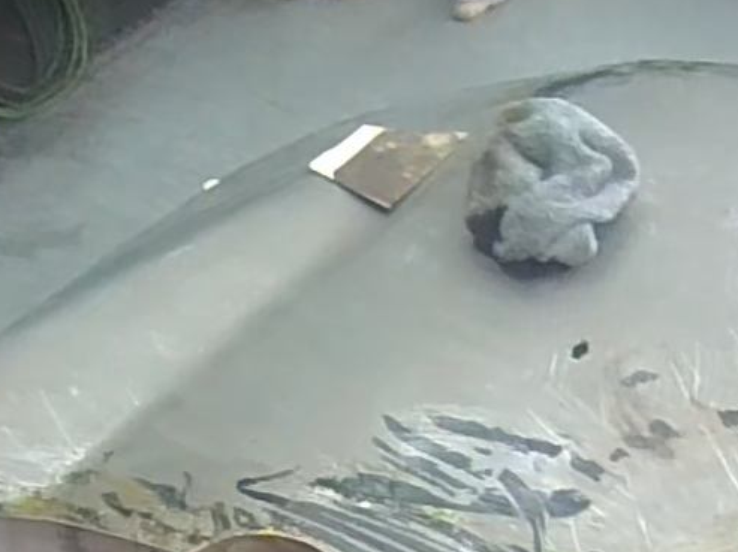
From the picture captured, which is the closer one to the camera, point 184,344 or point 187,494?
point 187,494

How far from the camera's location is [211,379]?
2.323ft

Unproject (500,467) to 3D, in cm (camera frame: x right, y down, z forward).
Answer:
(8.4, 12.3, 59.6)

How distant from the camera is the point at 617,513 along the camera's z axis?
21.86 inches

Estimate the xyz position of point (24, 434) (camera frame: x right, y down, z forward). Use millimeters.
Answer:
(-245, 114, 691)

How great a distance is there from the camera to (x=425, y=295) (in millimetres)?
735

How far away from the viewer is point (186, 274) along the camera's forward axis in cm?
79.8

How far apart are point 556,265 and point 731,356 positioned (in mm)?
152

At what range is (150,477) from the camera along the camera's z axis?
0.651 metres

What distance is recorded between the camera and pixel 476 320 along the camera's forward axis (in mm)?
701

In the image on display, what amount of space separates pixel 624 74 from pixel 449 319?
0.390 m

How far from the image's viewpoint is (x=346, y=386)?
678 millimetres

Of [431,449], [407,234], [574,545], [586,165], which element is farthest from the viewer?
[407,234]

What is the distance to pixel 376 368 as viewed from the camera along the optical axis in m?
0.684

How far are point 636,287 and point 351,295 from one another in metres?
0.220

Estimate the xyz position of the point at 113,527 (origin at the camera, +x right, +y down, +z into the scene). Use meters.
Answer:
(-0.166, 0.165, 0.622)

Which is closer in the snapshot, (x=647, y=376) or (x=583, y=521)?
(x=583, y=521)

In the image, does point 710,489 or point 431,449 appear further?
point 431,449

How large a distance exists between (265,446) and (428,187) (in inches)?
11.66

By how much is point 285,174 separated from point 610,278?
0.336m

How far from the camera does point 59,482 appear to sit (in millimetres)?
660

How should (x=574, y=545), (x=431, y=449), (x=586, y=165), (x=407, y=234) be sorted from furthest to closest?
(x=407, y=234) > (x=586, y=165) > (x=431, y=449) > (x=574, y=545)

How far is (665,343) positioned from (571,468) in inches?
4.89
